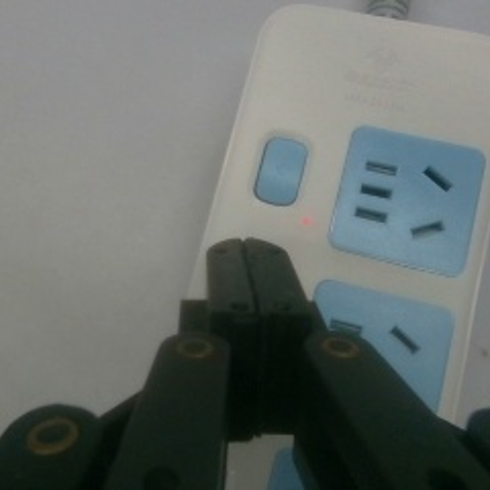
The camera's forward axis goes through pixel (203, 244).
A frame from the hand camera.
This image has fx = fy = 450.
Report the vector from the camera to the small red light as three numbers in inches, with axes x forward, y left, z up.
(4.6, -1.1, 0.3)
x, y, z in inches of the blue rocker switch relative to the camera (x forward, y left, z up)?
(4.7, -0.8, 0.8)
